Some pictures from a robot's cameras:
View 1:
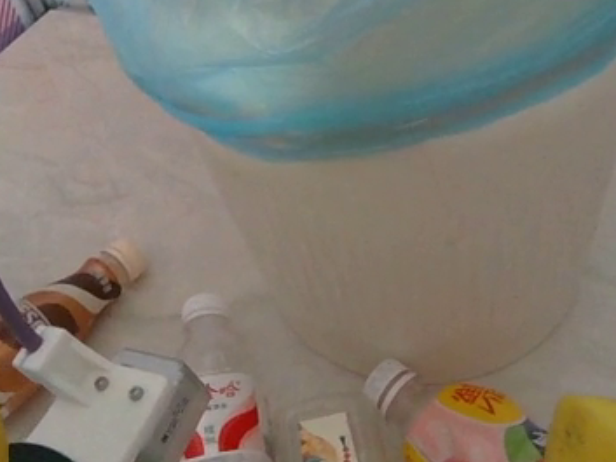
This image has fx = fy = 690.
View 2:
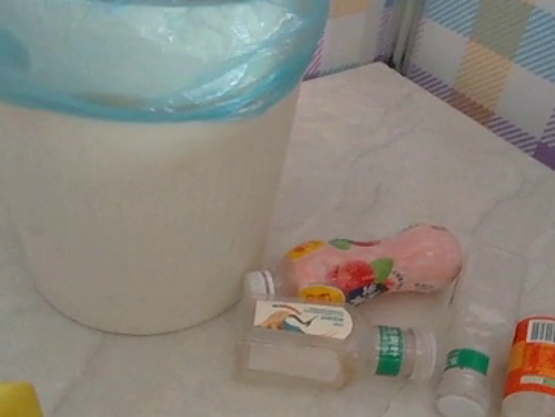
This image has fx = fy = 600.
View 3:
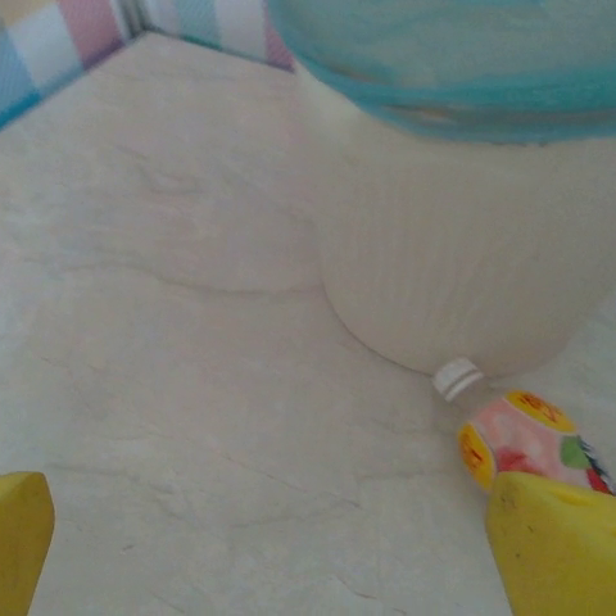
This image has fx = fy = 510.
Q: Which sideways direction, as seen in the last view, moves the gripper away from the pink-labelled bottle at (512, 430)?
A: left
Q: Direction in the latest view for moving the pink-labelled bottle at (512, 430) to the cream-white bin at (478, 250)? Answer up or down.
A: up
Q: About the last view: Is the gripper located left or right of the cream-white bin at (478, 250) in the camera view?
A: left
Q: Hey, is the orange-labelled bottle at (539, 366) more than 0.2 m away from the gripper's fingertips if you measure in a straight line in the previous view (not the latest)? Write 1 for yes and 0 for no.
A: 1
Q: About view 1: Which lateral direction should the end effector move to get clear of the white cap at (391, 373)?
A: left
